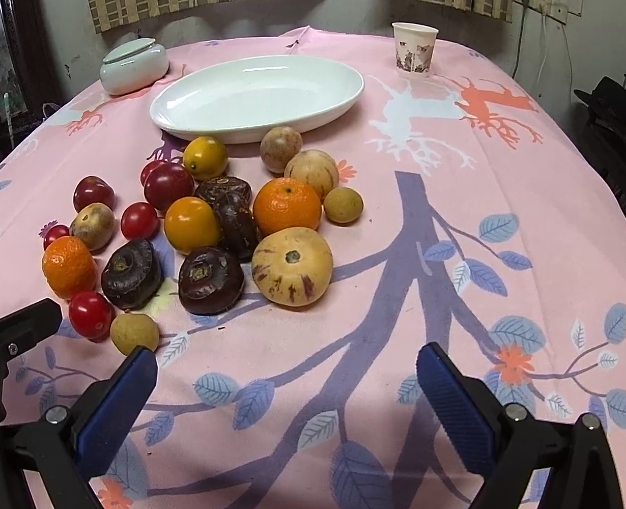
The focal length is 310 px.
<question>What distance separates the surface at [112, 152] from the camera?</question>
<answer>The camera is 0.305 m from the surface at [112, 152].</answer>
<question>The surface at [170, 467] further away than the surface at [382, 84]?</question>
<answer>no</answer>
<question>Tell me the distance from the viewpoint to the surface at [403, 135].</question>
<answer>That's 0.297 m.</answer>
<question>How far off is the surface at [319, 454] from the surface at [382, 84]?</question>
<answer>It comes to 0.433 m.</answer>
